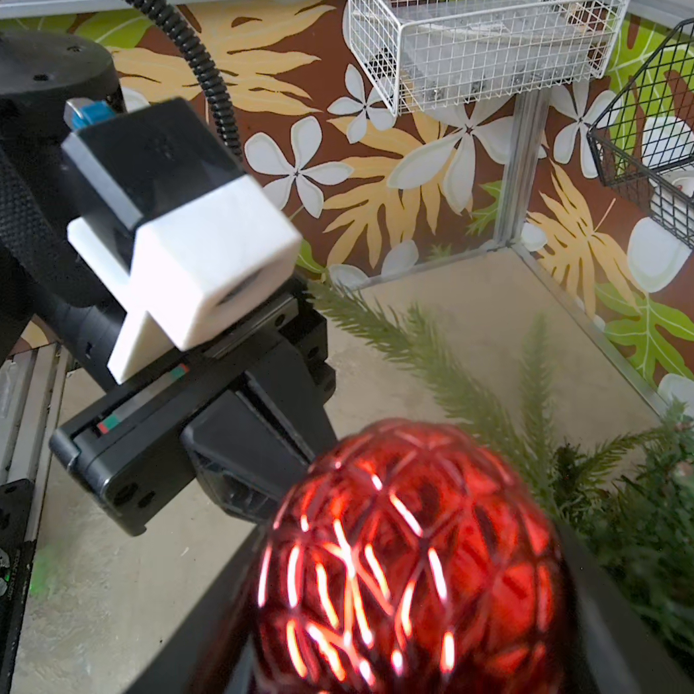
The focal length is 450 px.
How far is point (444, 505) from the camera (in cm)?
6.7
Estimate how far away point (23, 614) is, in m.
0.420
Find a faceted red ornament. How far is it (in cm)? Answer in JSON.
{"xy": [409, 582], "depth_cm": 6.1}
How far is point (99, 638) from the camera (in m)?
0.405
